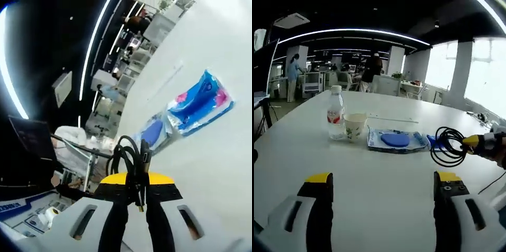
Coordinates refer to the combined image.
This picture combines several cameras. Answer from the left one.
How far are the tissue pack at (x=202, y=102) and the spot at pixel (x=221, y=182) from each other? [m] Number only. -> 0.15
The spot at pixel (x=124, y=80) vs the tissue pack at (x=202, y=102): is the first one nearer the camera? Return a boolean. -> false
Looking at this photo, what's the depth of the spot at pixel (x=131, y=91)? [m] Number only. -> 1.10
